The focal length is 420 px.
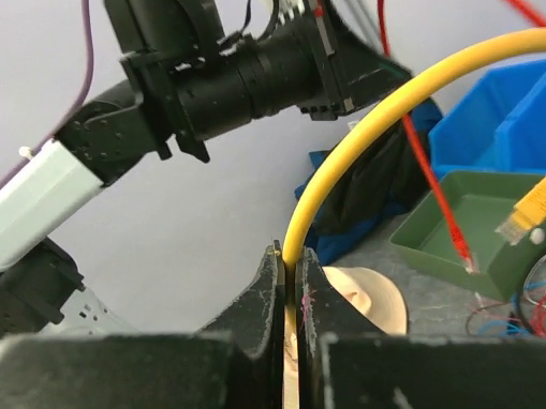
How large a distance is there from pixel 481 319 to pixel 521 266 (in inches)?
3.42

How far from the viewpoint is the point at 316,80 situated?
32.3 cm

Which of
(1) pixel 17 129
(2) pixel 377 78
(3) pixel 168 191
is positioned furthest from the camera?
(3) pixel 168 191

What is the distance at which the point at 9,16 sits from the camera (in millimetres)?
682

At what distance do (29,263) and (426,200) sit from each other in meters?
0.572

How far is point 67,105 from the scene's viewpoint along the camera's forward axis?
73.3cm

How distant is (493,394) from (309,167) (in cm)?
91.6

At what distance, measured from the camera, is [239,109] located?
0.313 metres

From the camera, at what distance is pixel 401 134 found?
2.501ft

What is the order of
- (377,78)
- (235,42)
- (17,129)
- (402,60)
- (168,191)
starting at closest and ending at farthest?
1. (235,42)
2. (377,78)
3. (17,129)
4. (168,191)
5. (402,60)

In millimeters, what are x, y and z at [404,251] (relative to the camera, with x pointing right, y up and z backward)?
(206, -73, -642)

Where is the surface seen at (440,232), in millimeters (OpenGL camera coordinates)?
(284, -48, -694)

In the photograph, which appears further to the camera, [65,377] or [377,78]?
[377,78]

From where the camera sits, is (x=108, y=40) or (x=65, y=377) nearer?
(x=65, y=377)

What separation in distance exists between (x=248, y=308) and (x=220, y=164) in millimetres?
780

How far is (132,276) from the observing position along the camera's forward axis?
816mm

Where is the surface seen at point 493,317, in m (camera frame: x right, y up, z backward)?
(0.281, -0.144, -0.516)

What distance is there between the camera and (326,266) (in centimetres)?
83.9

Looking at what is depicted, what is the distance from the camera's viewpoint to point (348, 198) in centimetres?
75.3

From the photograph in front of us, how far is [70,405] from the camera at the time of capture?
0.032m

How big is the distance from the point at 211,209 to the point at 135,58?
58.0 centimetres

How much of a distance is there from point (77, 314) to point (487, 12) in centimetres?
79.2

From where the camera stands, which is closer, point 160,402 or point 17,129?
point 160,402
